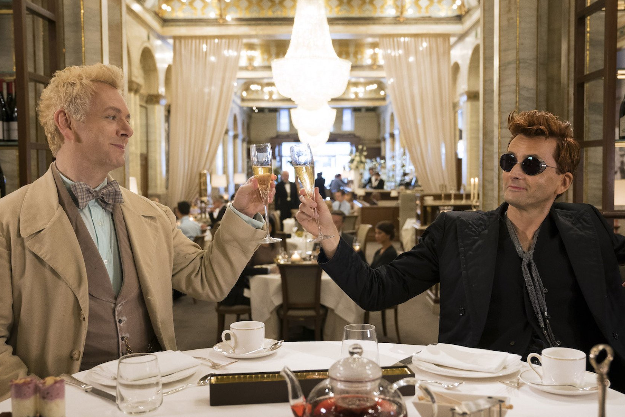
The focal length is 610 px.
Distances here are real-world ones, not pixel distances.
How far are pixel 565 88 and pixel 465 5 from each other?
25.1 ft

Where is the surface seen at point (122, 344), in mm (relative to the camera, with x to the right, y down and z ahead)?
(-626, 448, 2002)

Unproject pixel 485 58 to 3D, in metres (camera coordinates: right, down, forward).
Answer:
(1.50, -1.29, 5.23)

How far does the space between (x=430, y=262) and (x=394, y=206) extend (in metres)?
12.4

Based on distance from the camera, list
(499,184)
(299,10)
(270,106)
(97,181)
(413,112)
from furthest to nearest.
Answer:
(270,106), (413,112), (299,10), (499,184), (97,181)

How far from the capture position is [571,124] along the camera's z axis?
4254 millimetres

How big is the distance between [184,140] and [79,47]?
7.27 meters

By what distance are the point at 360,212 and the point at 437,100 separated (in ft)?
13.7

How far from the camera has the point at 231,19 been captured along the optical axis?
1173 centimetres

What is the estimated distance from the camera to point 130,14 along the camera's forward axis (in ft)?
35.1

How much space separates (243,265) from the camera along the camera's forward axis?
2.27 m

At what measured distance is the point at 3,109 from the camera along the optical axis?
3.87m

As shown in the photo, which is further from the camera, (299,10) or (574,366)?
(299,10)

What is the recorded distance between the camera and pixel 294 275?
4.79 metres

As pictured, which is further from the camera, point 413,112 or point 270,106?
point 270,106

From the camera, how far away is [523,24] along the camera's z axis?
182 inches

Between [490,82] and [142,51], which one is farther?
[142,51]

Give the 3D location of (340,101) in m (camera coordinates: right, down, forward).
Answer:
(1.16, -4.38, 24.89)

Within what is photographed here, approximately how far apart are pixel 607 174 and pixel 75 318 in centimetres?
317

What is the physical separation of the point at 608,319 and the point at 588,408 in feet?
2.86

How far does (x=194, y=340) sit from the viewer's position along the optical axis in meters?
5.67

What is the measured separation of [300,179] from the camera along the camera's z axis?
1.94 m

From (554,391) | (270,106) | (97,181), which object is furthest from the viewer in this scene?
(270,106)
